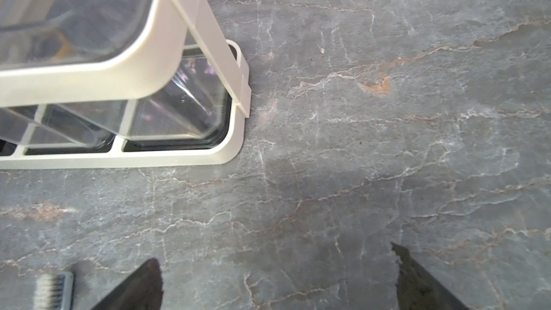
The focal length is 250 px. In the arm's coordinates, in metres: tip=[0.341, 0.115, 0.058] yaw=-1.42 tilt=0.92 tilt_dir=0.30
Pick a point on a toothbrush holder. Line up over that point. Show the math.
Toothbrush holder: pixel (183, 28)
Where the gripper would land: (294, 271)
Offset right in the image ≈ -0.031 m
Offset up in the image ≈ 0.081 m
Image right, in the arm's axes = (cos(yaw), sin(yaw)) = (cos(-1.42), sin(-1.42)) = (0.150, -0.989)
Image up, in the arm's axes = (-sin(yaw), cos(yaw)) = (0.989, 0.150)
Move = offset right × image right + offset up × image up = -0.031 × (0.150, -0.989) + 0.081 × (0.989, 0.150) = (0.075, 0.043) m
New position = tip + move = (0.341, 0.115) + (0.075, 0.043) = (0.416, 0.158) m
Distance to move = √(0.075² + 0.043²) = 0.086 m
Lined up already (within 0.02 m)? 0.086 ≥ 0.02, so no
